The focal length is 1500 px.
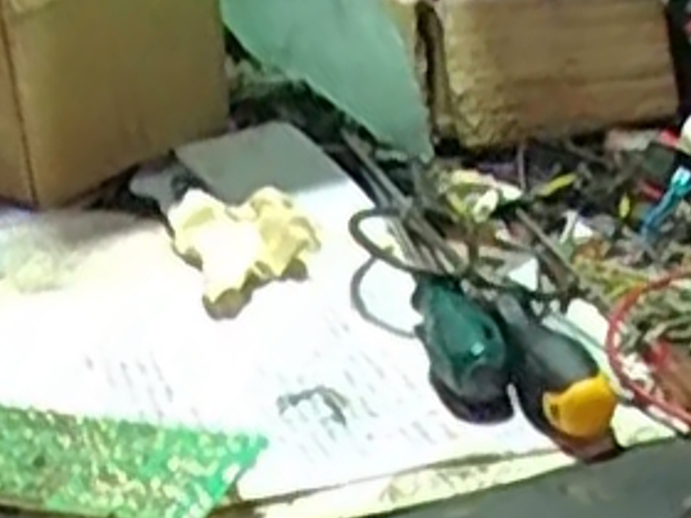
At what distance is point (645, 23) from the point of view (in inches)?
31.96

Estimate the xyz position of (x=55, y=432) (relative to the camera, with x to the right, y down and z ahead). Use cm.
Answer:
(-10.2, 6.1, 53.6)

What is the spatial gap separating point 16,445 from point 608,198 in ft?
1.204

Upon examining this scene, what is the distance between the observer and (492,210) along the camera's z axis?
2.519ft

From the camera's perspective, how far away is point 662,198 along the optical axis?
2.483ft

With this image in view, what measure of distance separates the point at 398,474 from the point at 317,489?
0.030 metres

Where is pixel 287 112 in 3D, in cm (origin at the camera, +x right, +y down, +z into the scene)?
(-3.4, -8.6, 88.1)

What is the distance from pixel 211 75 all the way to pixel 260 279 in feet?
0.615

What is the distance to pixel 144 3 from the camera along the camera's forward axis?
764mm

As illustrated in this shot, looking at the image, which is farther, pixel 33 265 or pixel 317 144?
pixel 317 144

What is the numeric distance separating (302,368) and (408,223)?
13.1cm

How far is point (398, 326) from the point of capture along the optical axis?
2.129 ft

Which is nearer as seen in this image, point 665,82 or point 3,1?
point 3,1

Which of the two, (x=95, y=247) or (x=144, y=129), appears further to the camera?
(x=144, y=129)

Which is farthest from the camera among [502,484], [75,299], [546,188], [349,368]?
[546,188]

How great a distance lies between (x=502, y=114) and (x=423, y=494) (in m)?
0.327

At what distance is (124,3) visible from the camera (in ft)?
2.468

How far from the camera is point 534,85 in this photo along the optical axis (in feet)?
2.631

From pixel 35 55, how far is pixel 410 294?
22.3 centimetres

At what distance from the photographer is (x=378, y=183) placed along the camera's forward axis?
78.9cm

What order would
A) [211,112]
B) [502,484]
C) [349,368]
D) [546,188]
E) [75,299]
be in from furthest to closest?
[211,112] → [546,188] → [75,299] → [349,368] → [502,484]

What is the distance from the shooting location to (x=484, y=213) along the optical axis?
2.518 ft

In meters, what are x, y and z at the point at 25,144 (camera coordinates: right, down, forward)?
(-0.157, -0.057, 0.752)
